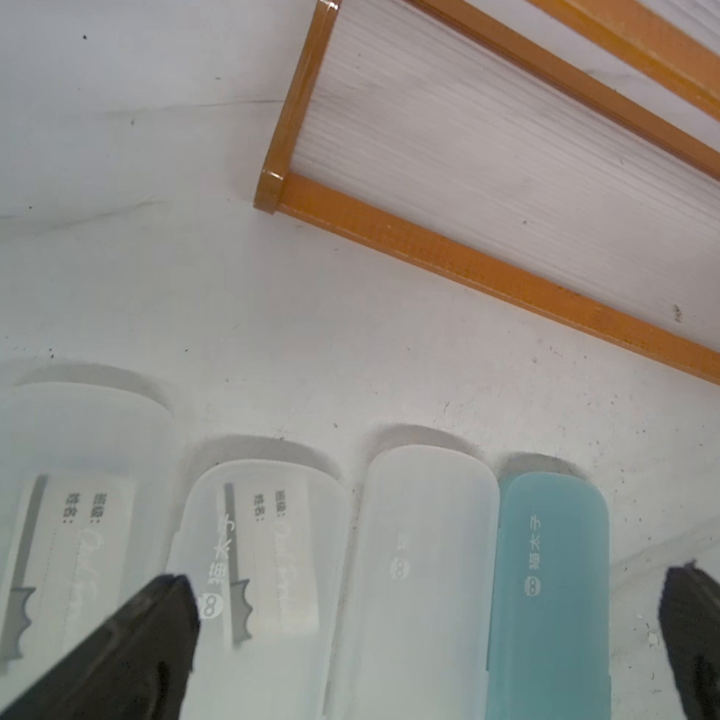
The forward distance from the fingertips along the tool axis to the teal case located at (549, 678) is 90 mm.
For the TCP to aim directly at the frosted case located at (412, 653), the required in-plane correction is 1 mm right and 172 mm down.
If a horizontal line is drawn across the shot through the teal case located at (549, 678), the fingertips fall above it.
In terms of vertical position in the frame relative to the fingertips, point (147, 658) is further down.
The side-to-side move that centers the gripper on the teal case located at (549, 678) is 74 mm right.
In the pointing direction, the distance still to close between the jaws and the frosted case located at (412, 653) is 89 mm.
